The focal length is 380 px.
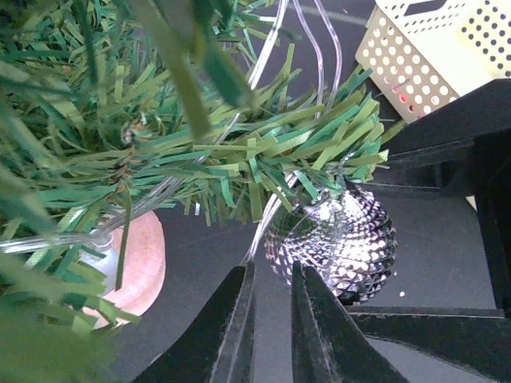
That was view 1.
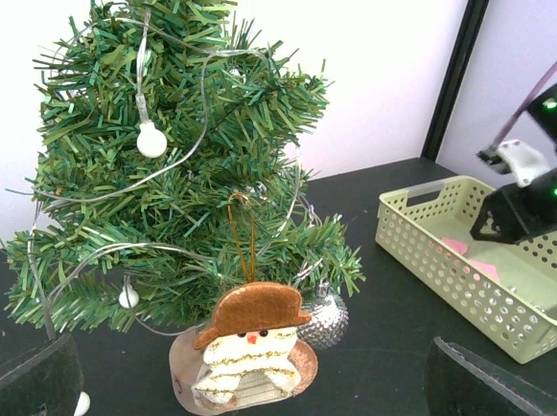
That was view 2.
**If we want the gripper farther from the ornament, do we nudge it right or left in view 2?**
right

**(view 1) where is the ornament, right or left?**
right

